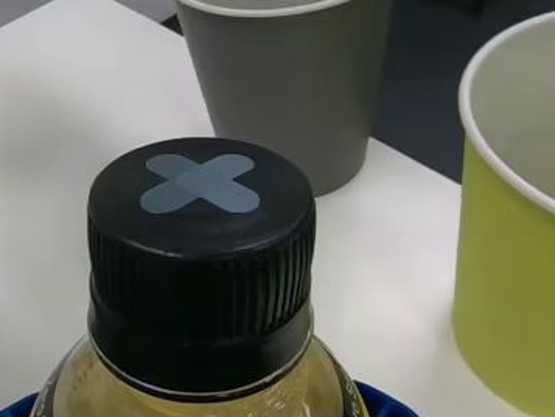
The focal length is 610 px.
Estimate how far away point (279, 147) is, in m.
0.56
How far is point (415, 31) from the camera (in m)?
2.06
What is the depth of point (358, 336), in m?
0.51
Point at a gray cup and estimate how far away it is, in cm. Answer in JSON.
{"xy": [289, 30], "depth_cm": 45.5}
